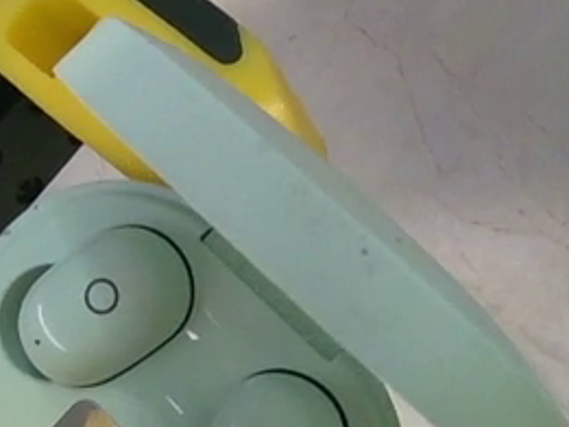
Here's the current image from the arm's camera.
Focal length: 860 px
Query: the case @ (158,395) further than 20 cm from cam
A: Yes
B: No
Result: B
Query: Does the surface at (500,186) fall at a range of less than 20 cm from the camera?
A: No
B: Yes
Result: A
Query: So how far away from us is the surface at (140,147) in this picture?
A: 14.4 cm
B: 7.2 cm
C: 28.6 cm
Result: B
